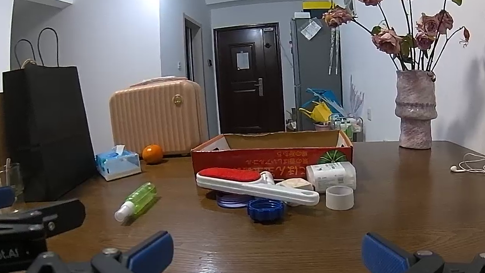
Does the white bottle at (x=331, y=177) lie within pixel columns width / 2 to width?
yes
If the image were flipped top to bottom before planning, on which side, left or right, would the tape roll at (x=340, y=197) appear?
right
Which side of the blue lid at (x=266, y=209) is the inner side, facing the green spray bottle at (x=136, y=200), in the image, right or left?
left
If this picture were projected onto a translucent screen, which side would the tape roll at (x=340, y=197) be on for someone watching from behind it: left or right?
left
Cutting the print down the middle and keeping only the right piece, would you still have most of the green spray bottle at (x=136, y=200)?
no
